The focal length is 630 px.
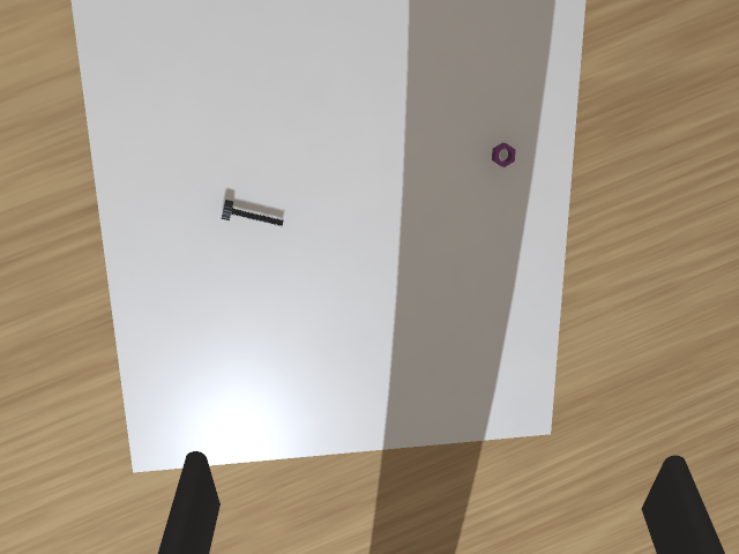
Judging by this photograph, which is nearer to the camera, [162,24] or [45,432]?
[162,24]

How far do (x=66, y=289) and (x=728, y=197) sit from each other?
1.442ft

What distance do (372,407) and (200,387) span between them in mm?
116

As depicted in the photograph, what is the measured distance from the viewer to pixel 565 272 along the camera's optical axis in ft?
1.412

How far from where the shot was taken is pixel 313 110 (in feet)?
1.225

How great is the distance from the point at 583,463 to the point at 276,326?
0.258 metres

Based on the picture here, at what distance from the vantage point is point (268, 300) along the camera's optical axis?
0.402m

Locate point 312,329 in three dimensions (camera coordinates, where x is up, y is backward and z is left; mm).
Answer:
(-34, -412, 37)

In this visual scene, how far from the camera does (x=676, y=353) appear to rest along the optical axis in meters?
0.462

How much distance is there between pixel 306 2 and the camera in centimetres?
35.7

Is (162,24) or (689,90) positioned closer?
(162,24)

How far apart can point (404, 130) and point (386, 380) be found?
16.7cm

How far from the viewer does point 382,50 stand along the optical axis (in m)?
0.370

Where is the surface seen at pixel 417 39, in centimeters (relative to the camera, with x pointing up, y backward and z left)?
(14.0, -37.1, -2.8)

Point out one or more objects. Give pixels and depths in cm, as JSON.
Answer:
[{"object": "nut", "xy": [509, 157], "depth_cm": 39.5}, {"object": "bolt", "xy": [230, 211], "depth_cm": 37.1}]

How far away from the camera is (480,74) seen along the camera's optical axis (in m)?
0.382

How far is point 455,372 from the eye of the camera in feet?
1.430
